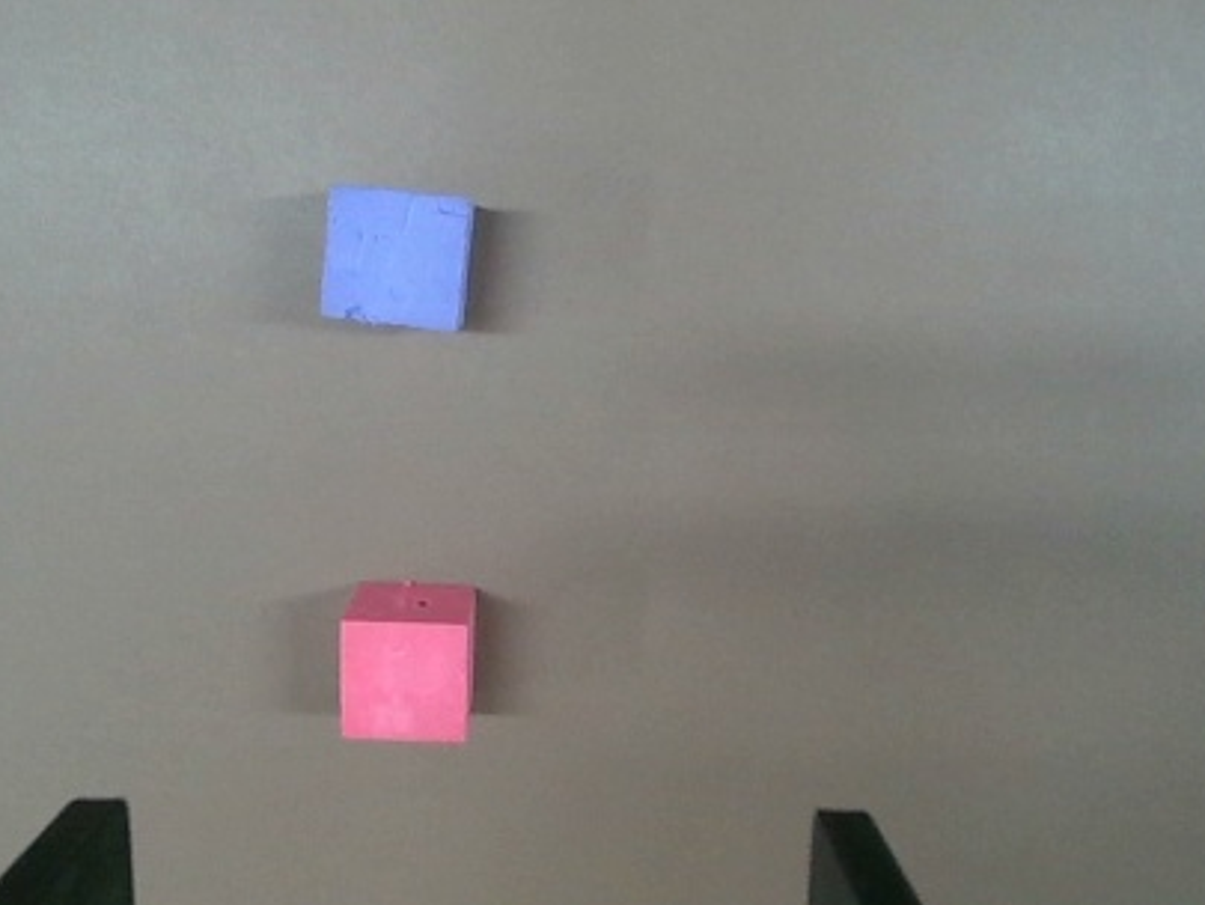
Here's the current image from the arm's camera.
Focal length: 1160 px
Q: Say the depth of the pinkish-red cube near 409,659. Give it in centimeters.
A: about 54.1 cm
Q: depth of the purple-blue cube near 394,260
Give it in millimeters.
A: about 509 mm
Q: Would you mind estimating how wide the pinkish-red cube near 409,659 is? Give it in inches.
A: about 2.5 in
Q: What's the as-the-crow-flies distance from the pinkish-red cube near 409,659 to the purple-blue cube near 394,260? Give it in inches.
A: about 7.3 in
